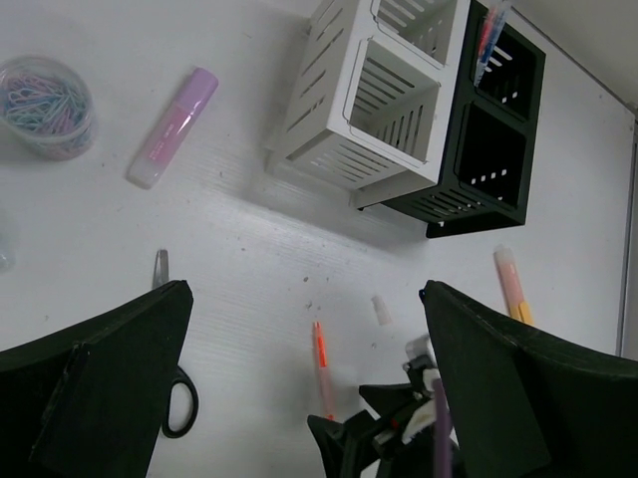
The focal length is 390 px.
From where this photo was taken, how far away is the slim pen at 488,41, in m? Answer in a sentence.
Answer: The slim pen at 488,41 sits 0.369 m from the camera.
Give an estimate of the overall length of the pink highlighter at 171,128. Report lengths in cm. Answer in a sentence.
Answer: Lengthwise, the pink highlighter at 171,128 comes in at around 12.1 cm.
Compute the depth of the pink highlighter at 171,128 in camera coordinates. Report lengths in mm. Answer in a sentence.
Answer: Measured from the camera, the pink highlighter at 171,128 is 337 mm away.
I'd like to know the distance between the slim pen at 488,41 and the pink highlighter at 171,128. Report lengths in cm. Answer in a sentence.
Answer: The straight-line distance between the slim pen at 488,41 and the pink highlighter at 171,128 is 30.6 cm.
